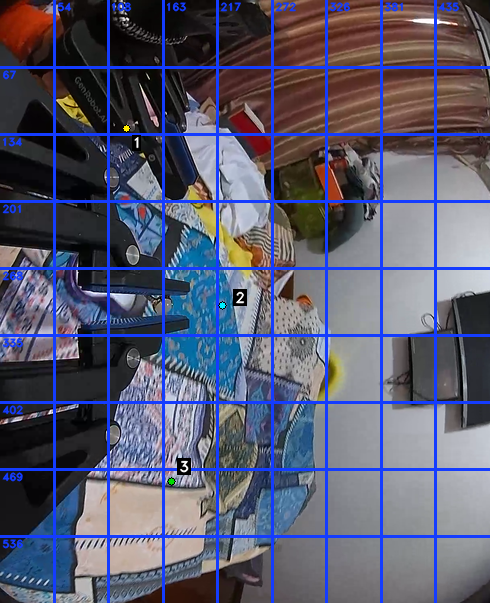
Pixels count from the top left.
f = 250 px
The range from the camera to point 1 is 3.7 inches.
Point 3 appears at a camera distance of 9.6 inches.
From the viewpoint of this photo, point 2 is 17.0 inches away.
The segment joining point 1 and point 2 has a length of 13.9 inches.
